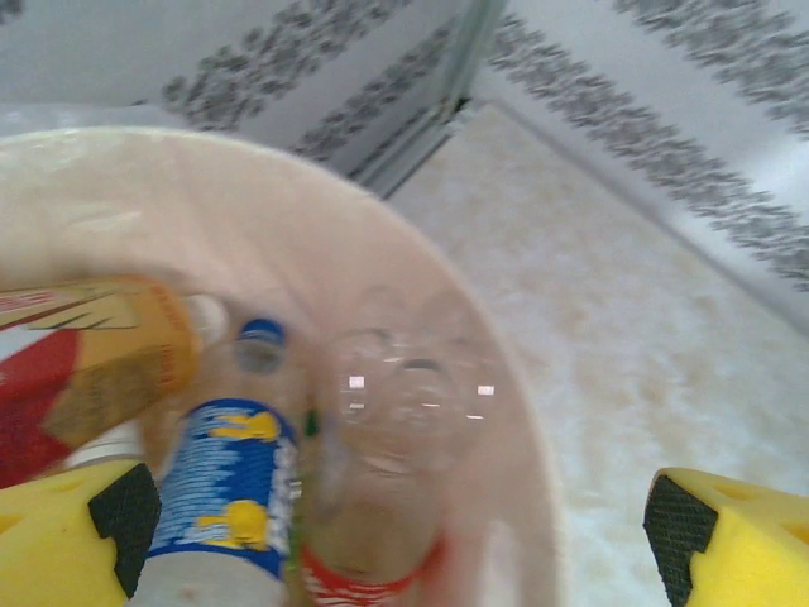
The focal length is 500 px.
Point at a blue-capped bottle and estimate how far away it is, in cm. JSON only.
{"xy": [220, 544], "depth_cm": 16.7}
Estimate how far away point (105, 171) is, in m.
0.18
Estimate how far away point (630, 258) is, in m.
0.59
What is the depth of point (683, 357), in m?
0.55
